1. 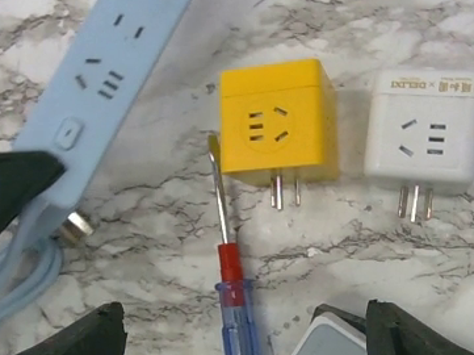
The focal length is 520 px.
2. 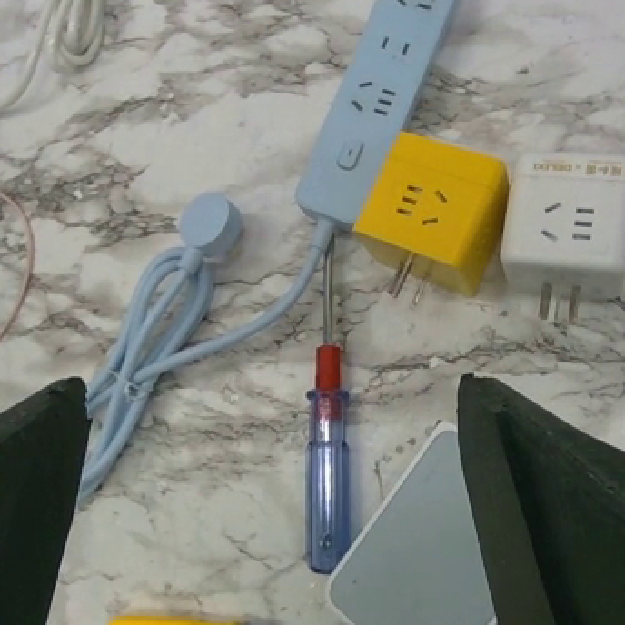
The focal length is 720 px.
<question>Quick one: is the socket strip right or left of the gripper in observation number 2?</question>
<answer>Right</answer>
